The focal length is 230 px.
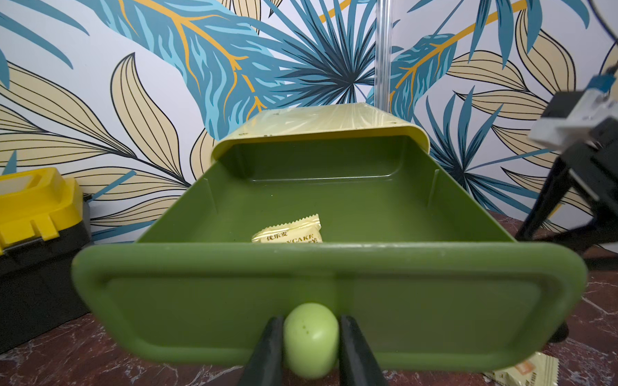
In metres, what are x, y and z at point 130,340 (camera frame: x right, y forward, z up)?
(-0.083, 0.107, -0.064)

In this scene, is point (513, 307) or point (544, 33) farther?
point (544, 33)

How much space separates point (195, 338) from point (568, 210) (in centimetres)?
66.0

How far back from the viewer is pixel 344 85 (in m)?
0.683

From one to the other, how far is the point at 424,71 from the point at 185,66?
583mm

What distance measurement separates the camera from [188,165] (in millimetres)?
516

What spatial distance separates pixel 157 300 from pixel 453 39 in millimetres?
714

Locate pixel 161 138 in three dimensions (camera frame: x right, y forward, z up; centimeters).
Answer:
(-30.3, 47.7, 10.4)

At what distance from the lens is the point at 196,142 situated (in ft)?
1.689

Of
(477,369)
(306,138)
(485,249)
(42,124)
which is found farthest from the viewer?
(42,124)

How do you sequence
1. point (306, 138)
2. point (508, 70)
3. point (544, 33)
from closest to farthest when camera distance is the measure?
1. point (306, 138)
2. point (544, 33)
3. point (508, 70)

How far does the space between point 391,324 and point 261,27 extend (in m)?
0.606

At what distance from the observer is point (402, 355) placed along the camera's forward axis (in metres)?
0.103

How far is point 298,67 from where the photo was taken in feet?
1.952

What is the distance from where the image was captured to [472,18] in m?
0.505

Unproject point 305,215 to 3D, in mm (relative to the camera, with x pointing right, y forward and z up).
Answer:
(-4, 221, -20)

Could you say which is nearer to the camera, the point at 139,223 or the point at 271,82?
the point at 139,223

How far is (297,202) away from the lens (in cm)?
23.7

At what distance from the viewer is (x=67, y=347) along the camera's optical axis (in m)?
0.294

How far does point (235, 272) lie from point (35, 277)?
0.378 metres

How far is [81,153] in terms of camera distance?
0.418 m

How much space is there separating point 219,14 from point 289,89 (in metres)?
0.202

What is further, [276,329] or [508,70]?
[508,70]
